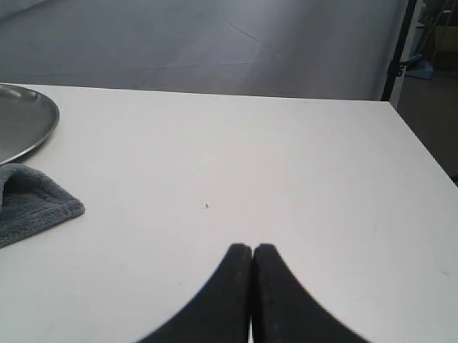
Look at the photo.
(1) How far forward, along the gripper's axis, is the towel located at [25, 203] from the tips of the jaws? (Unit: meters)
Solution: Approx. 0.253 meters
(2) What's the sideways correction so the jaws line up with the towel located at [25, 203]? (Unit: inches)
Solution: 8.1 inches to the left
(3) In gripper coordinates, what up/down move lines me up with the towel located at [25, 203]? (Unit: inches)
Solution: 3.2 inches down
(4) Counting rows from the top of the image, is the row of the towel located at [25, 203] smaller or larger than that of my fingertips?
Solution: Smaller
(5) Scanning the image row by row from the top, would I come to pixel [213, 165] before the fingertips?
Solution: Yes
